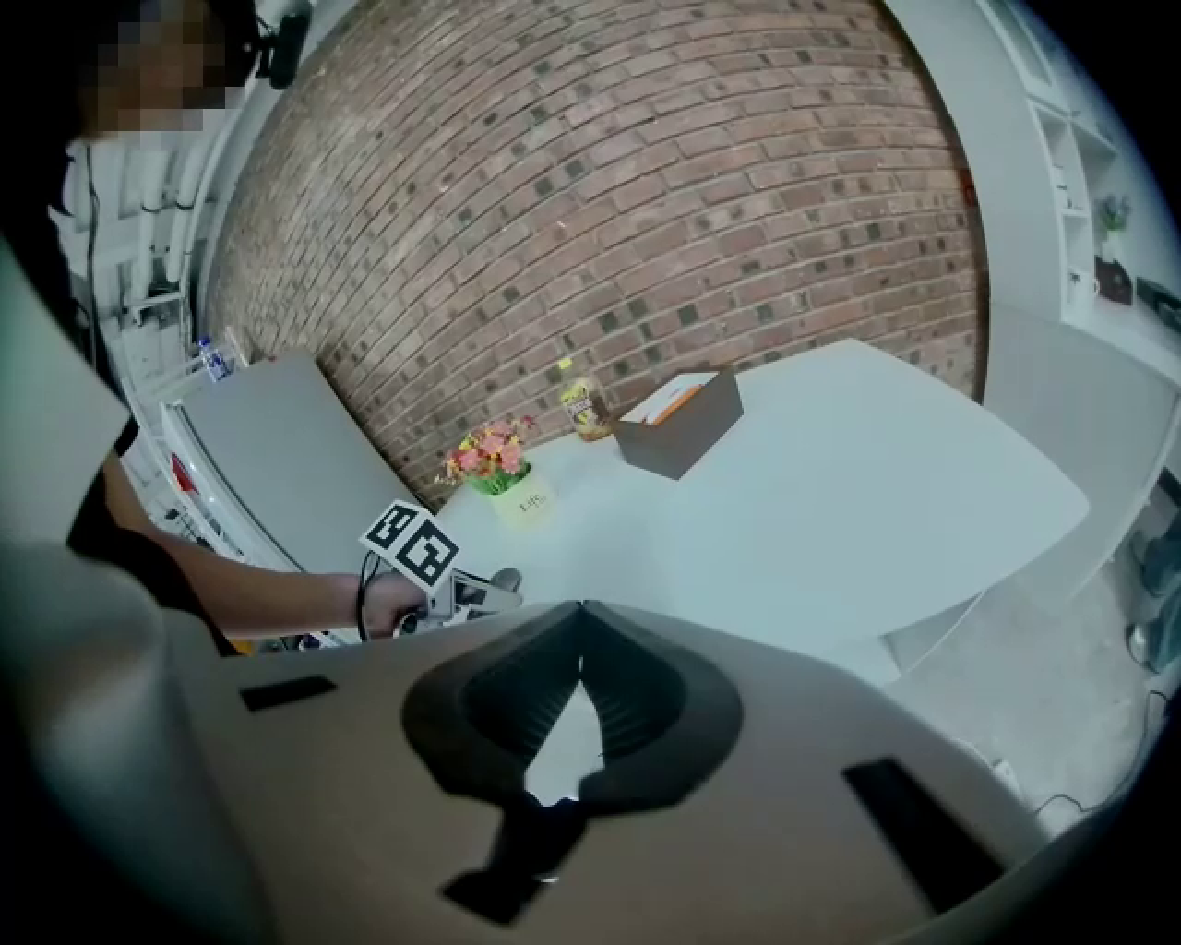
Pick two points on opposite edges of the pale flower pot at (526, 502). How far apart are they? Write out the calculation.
Physical span ≈ 10.6 cm
Edge pixels: (500, 516), (550, 487)
Apparent span = sqrt((550 - 500)^2 + (516 - 487)^2) = 58 px
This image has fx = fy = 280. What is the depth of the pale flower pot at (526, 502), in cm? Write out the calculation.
Distance from the camera = focal length * physical span / apparent span = 280 * 10.6 / 58 = 51.2 cm
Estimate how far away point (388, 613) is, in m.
0.24
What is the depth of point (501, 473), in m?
0.48
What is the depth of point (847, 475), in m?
0.26
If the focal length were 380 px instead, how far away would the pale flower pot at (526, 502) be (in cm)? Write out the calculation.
Distance from the camera = focal length * physical span / apparent span = 380 * 10.6 / 58 = 69.4 cm
